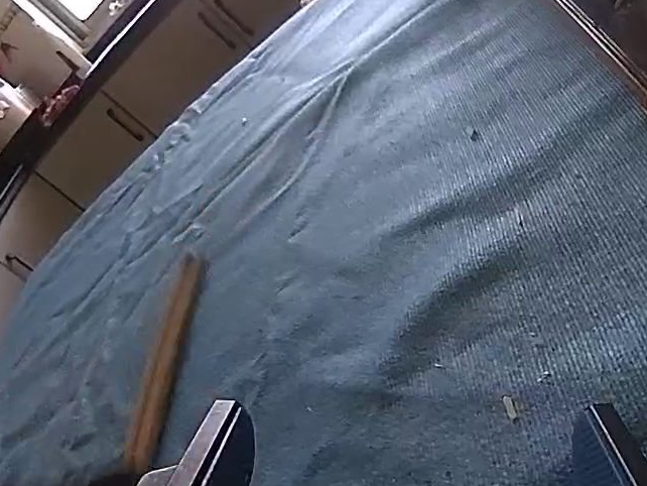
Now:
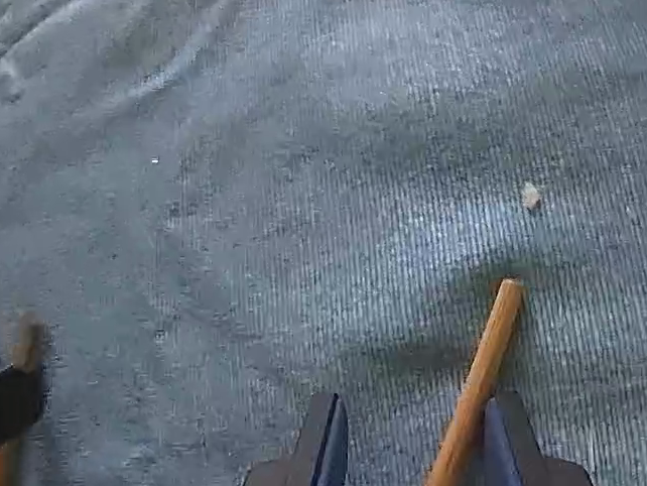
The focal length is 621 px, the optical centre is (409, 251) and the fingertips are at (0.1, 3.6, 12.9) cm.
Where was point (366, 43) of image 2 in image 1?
[389, 119]
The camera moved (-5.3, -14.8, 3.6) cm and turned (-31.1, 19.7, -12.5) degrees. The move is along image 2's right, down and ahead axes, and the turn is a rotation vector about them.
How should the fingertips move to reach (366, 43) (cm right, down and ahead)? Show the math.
Same point in image 1: (389, 119)
Lens distortion: small
Without the rotation = (389, 119) rotated by (31.1, -19.7, 12.5) degrees = (203, -396)
Parallax in y = -396 - 43 = -439 px
Pixels from centre = -396 - 251 = -647 px
Depth = (focal length * move down - pixels from centre * move ahead) / parallax = (621 * (-14.8) - (-647) * 3.6) / (-439) = (-9190.8 - (-2329.2)) / (-439) = -6861.6 / (-439) = 15.6 cm
Right of the camera: about -1.1 cm
Down from the camera: about -5.4 cm
Offset = (right, down, depth) - fingertips = (-1.1, -5.4, 15.6) - (0.1, 3.6, 12.9) = (-1.2, -9.0, 2.7) cm
Would the fingertips close on that exact spot? no
